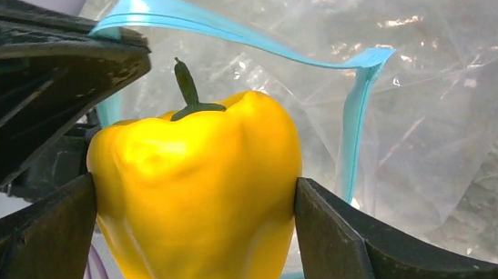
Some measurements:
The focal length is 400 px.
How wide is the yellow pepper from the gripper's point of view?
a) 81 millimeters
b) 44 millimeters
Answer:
a
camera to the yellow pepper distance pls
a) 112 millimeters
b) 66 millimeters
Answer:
a
